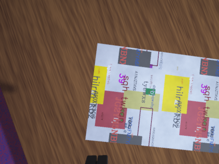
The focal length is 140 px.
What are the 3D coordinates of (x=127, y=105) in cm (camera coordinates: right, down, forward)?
(3.9, 5.2, 30.9)

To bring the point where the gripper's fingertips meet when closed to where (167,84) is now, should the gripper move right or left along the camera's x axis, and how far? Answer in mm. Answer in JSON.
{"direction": "right", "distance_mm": 139}

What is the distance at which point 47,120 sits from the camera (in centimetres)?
29.9

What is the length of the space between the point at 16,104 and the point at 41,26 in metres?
0.173

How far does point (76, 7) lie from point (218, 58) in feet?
1.112

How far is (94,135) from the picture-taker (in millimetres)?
303

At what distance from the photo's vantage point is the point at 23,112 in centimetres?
29.7

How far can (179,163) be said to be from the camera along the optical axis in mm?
311

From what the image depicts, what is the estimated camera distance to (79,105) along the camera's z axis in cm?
30.4

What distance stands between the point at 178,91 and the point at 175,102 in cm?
2.4

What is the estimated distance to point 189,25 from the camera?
1.065ft

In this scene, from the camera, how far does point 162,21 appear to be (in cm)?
32.1

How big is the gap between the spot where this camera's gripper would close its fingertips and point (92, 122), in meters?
0.196

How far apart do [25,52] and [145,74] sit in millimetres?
262

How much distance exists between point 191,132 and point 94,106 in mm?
222

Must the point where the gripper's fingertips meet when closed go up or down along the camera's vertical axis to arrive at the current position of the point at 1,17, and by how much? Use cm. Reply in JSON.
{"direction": "up", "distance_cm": 20.0}

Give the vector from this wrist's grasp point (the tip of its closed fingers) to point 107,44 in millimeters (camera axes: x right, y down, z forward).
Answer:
(4, -146, 201)

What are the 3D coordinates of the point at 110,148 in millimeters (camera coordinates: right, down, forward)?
(1, 142, 304)

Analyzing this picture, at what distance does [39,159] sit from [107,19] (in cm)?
33.2

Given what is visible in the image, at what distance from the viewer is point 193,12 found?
32.6 centimetres

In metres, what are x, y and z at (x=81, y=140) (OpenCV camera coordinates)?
(-0.060, 0.124, 0.301)

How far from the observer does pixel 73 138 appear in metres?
0.301
